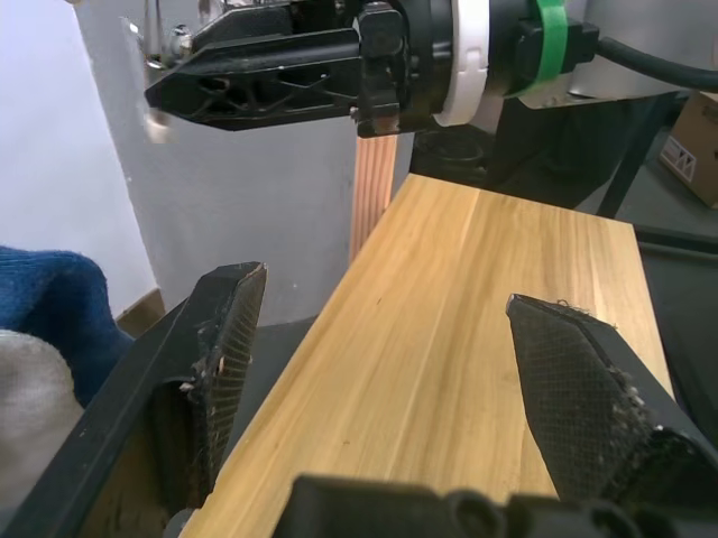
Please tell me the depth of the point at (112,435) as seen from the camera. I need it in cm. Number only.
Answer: 5.3
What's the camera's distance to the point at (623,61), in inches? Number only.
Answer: 5.6
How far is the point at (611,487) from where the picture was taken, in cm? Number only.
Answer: 6.4
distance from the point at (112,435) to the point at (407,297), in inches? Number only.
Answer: 15.6
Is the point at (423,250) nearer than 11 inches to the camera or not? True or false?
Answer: False
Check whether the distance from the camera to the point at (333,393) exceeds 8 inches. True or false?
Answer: True
